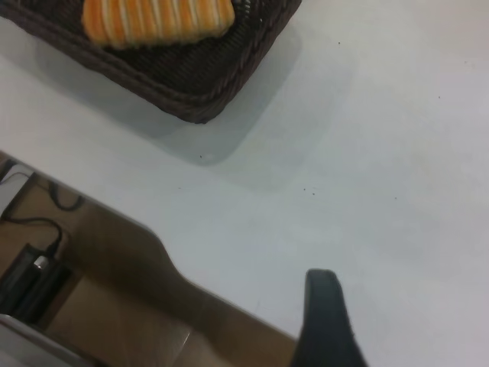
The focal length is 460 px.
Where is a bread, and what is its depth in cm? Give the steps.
Location: (157, 20)
Edges: (82, 24), (232, 24)
Apparent size = 232 - 82 = 150 px
Real size ≈ 14.6 cm
Distance from the camera = focal length × real size / apparent size = 460 × 14.6 / 150 = 44.8 cm
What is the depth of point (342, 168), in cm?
45.9
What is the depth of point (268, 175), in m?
0.455
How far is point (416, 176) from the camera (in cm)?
45.8
